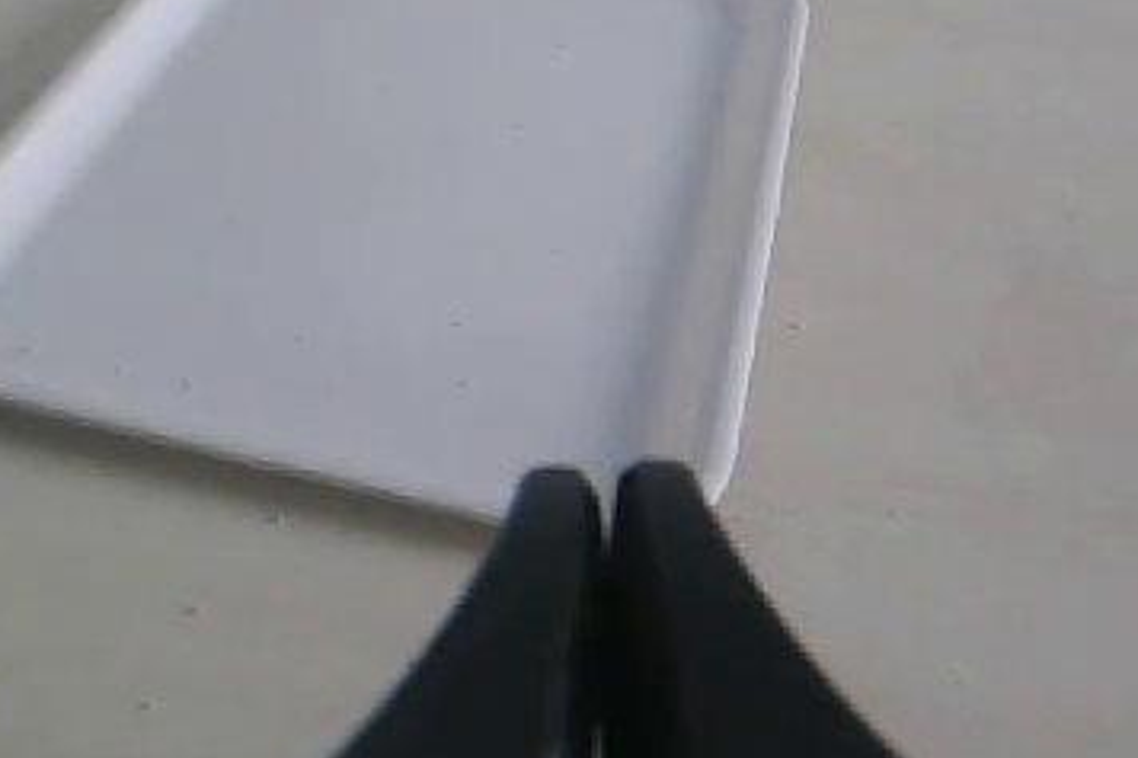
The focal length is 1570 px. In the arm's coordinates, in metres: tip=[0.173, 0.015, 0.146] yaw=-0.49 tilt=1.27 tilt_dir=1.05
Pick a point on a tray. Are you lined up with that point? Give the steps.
Tray: at (375, 164)
Going straight down, the gripper lands: below the picture
Gap right in the picture ≈ -0.045 m
Gap up in the picture ≈ 0.263 m
Picture right, in the arm's axes = (cos(yaw), sin(yaw)) = (cos(-0.49), sin(-0.49)) = (0.882, -0.471)
Picture up, in the arm's axes = (-sin(yaw), cos(yaw)) = (0.471, 0.882)
Move = gap right * picture right + gap up * picture up = -0.045 * (0.882, -0.471) + 0.263 * (0.471, 0.882) = (0.084, 0.253) m
Goal = tip + move = (0.173, 0.015) + (0.084, 0.253) = (0.257, 0.268) m
Length of the move = sqrt(0.084^2 + 0.253^2) = 0.267 m
Lined up (within 0.02 m)? 0.267 >= 0.02, so no
